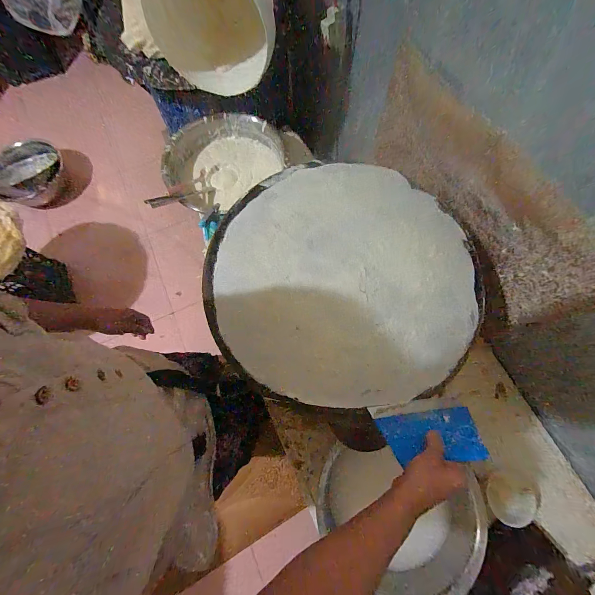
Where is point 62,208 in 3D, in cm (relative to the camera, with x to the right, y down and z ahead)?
(-112.0, -42.7, 132.0)

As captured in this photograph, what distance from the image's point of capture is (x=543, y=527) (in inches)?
24.27

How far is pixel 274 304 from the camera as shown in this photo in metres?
0.526

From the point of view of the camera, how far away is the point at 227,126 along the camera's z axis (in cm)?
85.6

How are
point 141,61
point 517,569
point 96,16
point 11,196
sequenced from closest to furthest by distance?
point 517,569, point 141,61, point 96,16, point 11,196

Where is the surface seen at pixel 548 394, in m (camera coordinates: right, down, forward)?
(0.545, 0.210, 0.600)

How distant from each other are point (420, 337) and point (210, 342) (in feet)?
3.466

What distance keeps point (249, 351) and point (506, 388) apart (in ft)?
2.232

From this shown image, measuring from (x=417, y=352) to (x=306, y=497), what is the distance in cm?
42.5

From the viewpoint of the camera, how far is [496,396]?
0.707 metres

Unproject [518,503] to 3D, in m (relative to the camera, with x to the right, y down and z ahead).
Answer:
(0.485, 0.452, 0.606)

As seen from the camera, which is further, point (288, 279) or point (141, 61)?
point (141, 61)

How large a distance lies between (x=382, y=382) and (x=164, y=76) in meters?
0.952

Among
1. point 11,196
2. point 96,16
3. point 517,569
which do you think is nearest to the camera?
point 517,569

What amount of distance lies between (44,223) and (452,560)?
74.51 inches

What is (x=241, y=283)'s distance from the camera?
533mm

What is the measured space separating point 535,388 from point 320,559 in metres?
0.601

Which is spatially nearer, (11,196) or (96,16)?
(96,16)

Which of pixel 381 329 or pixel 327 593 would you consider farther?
pixel 381 329

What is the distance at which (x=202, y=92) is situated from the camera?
0.764m

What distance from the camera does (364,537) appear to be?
1.078 ft

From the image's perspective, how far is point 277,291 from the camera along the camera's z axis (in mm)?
531

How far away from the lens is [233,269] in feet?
1.770
